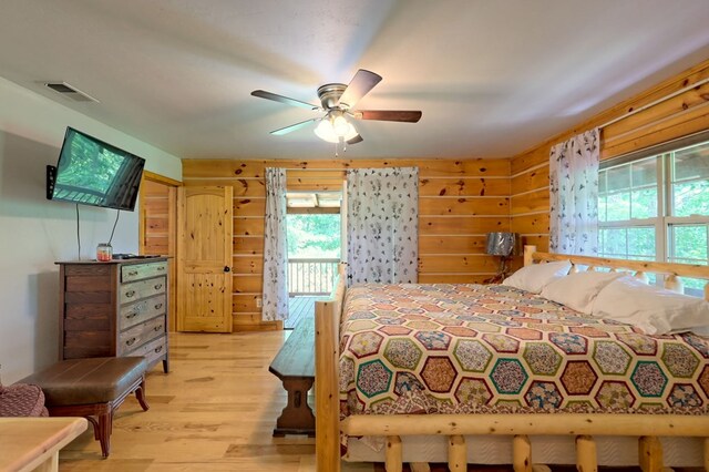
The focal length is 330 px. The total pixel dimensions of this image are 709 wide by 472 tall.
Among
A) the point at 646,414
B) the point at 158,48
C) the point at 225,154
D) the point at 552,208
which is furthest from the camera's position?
the point at 225,154

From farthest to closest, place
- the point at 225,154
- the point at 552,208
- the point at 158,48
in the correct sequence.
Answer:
1. the point at 225,154
2. the point at 552,208
3. the point at 158,48

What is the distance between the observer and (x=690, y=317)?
1.72 m

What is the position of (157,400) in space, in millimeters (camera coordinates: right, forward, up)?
(-1577, 2662, -1320)

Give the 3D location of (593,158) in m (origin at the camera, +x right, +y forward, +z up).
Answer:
(2.12, 2.95, 0.69)

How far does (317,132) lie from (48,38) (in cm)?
157

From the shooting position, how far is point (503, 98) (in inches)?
103

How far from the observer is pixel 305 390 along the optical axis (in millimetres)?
2213

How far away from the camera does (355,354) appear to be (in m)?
1.65

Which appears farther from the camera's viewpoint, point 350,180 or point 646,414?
point 350,180

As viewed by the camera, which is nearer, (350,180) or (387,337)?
(387,337)

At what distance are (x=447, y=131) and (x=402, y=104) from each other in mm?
927

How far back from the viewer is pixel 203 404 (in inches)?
102

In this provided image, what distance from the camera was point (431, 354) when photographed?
64.3 inches

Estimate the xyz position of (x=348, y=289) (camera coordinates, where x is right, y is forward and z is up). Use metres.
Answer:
(-0.06, 3.36, -0.54)

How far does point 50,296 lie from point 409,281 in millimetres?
3710

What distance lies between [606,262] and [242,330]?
4250 millimetres

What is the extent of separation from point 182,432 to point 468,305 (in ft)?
7.13

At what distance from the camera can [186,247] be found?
14.9 ft

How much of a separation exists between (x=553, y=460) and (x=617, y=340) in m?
0.68

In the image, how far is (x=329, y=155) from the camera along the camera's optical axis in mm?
4473

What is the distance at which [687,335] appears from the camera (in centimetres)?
172
